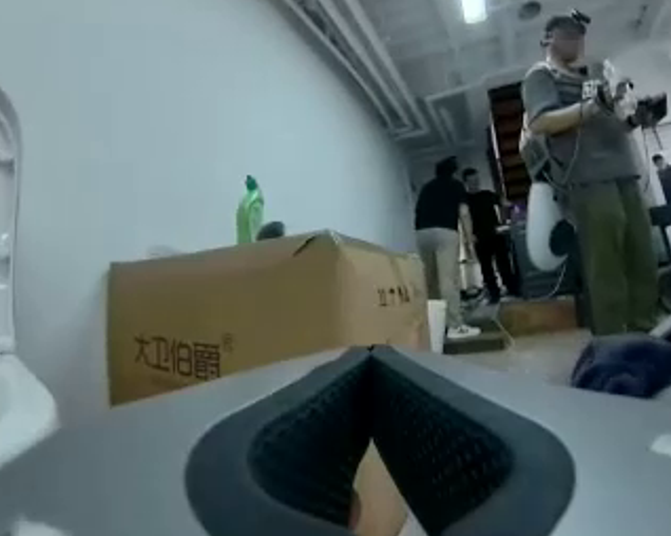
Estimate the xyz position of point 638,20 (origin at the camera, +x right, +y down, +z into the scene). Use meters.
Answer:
(2.929, -2.230, 1.638)

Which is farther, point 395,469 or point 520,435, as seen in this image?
point 395,469

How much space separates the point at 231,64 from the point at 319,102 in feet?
2.945

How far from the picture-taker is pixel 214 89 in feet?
4.185

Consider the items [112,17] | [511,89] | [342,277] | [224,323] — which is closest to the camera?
[342,277]

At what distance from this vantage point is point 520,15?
6.018 ft

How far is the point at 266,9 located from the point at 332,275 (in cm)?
199.1

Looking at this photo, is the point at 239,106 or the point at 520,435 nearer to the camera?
the point at 520,435

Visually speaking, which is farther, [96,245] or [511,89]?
[511,89]

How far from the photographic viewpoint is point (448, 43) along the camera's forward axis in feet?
7.707

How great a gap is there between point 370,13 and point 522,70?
1767 mm

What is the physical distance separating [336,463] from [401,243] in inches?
134.05

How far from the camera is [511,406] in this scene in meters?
0.073

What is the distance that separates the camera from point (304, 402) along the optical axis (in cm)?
8.6

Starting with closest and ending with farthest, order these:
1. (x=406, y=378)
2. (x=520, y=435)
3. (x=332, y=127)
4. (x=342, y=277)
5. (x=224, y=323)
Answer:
(x=520, y=435)
(x=406, y=378)
(x=342, y=277)
(x=224, y=323)
(x=332, y=127)

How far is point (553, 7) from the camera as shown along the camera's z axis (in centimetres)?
175.6

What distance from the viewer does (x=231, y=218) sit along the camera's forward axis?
1373mm

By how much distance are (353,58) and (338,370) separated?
2.864 metres

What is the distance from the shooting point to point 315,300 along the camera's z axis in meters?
0.531

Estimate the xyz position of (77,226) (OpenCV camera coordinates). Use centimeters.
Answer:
(-75.9, -8.2, 81.6)

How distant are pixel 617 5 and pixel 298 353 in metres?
3.665

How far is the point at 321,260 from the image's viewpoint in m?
0.535

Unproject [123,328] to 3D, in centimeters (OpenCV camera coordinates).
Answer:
(-57.2, 18.3, 81.8)
